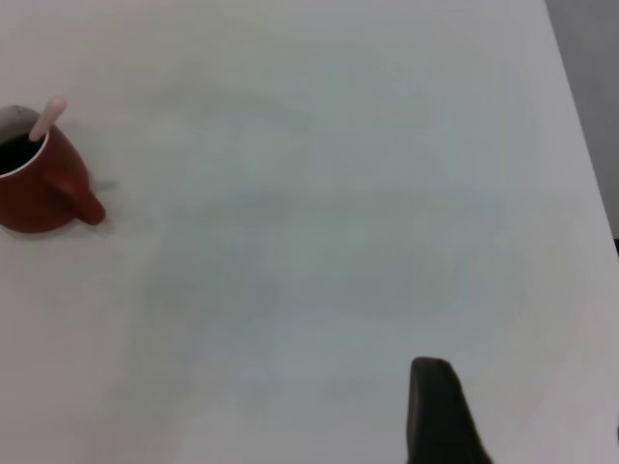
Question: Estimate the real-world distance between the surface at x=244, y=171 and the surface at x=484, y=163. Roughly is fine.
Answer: Measured point to point, the surface at x=244, y=171 and the surface at x=484, y=163 are 23 cm apart.

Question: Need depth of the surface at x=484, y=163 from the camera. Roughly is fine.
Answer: The camera sees the surface at x=484, y=163 at a depth of 58 cm.

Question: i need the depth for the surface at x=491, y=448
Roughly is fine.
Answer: The camera sees the surface at x=491, y=448 at a depth of 45 cm.

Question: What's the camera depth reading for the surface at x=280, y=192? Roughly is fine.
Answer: The surface at x=280, y=192 sits 56 cm from the camera.

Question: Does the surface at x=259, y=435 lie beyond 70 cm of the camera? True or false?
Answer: False.

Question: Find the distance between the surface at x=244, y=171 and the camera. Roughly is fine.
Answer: The z-distance from the camera to the surface at x=244, y=171 is 57 cm.

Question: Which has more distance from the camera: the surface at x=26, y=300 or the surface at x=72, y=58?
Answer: Of the surface at x=72, y=58 and the surface at x=26, y=300, the more distant from the viewpoint is the surface at x=72, y=58.

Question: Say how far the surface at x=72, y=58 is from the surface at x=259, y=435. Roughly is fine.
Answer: The surface at x=72, y=58 and the surface at x=259, y=435 sit about 45 cm from each other.

